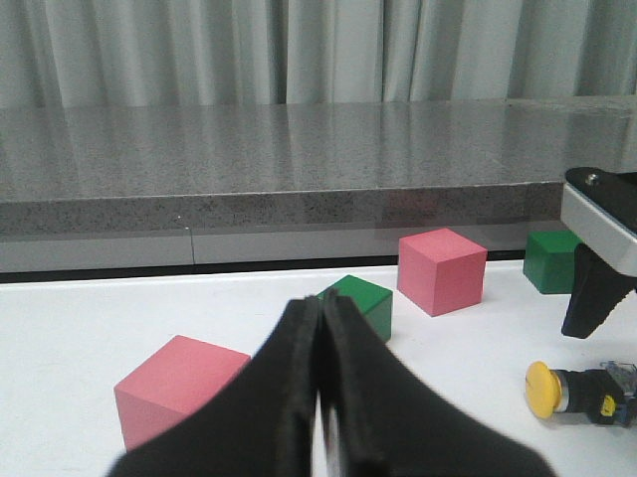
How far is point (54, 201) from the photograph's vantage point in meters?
0.51

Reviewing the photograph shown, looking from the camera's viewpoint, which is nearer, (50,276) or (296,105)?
(50,276)

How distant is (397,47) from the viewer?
1095mm

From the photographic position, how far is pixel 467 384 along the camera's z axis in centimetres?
38.8

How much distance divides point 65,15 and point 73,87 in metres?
0.15

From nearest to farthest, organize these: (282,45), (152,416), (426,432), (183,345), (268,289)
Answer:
(426,432) → (152,416) → (183,345) → (268,289) → (282,45)

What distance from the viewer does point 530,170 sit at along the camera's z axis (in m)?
0.58

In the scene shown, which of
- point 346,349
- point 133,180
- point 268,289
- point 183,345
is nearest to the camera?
point 346,349

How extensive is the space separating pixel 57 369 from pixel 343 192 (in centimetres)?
31.3

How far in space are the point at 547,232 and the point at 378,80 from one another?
2.266ft

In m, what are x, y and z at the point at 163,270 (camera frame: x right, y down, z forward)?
(-0.180, 0.063, 0.567)

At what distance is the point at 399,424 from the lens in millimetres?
66

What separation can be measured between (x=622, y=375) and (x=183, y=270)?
0.44 metres

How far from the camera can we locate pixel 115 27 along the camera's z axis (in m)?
1.05

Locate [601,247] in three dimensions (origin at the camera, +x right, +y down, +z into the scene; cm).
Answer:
(14.8, 1.6, 25.7)

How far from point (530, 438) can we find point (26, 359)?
0.41m

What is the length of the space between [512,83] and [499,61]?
7.8 centimetres

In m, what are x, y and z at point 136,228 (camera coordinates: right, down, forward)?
(-0.198, 0.013, 0.532)

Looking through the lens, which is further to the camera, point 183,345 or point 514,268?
point 514,268

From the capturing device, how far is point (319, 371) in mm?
108

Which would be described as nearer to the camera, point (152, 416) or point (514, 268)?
point (152, 416)

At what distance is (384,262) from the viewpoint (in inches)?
22.88

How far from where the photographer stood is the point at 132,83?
1.09 metres
